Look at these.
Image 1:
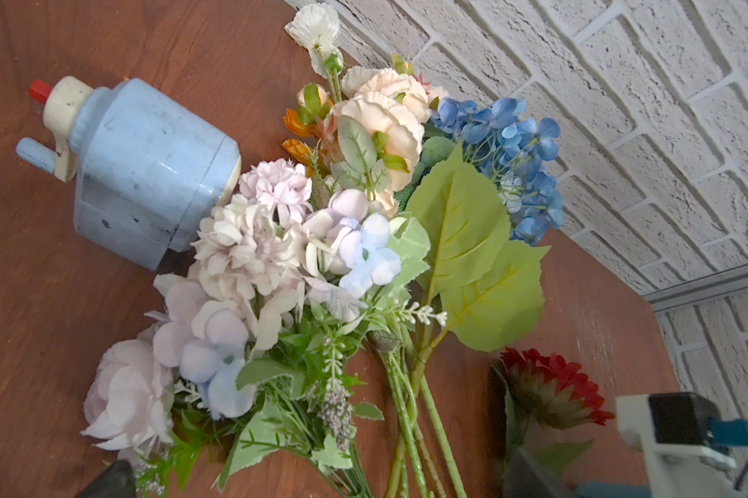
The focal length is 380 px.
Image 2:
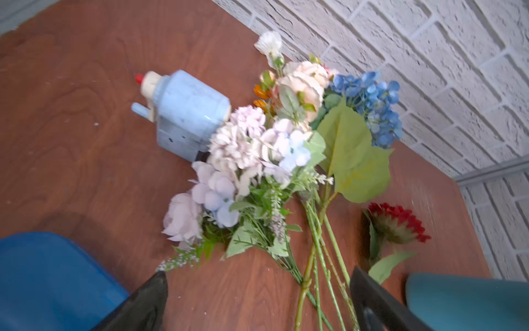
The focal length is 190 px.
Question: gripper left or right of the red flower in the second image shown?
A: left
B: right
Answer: A

